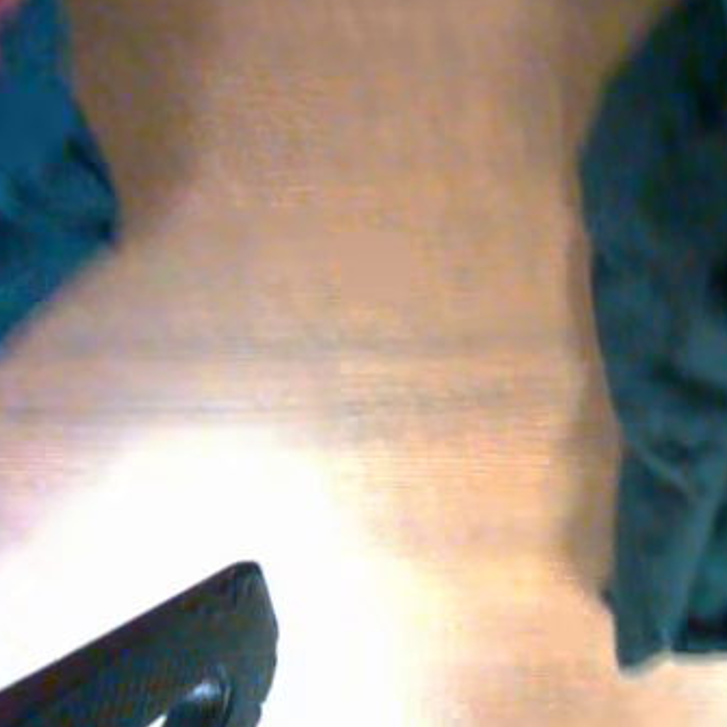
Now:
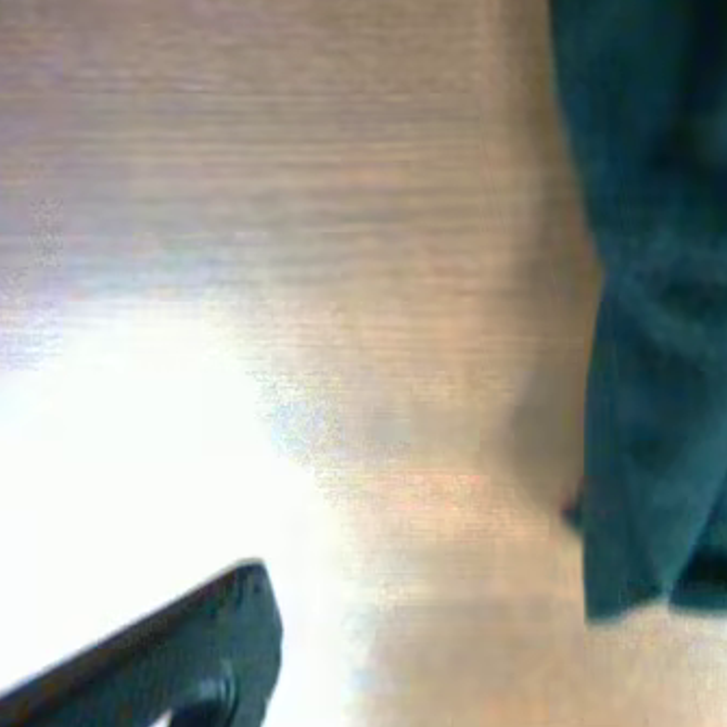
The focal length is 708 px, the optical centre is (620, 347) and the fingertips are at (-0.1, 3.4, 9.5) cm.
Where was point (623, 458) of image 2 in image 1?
[637, 551]
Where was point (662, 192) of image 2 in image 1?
[655, 391]
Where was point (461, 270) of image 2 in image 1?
[533, 427]
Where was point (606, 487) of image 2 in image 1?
[627, 571]
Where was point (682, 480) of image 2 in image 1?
[673, 562]
